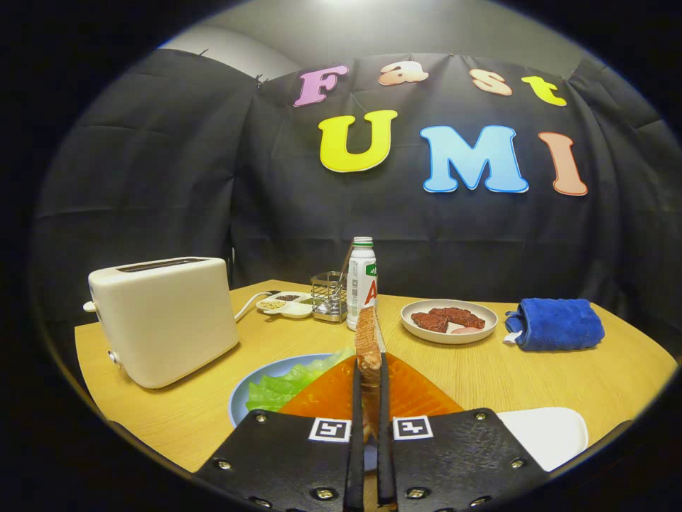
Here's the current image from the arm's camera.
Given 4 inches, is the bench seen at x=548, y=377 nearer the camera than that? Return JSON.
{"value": false}

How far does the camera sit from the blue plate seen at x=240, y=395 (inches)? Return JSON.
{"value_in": 7.4}

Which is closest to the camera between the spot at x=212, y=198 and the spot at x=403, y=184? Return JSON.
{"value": "spot at x=403, y=184"}

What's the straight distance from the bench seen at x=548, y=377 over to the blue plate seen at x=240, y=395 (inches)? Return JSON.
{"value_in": 15.7}

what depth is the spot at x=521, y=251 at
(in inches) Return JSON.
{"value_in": 22.4}

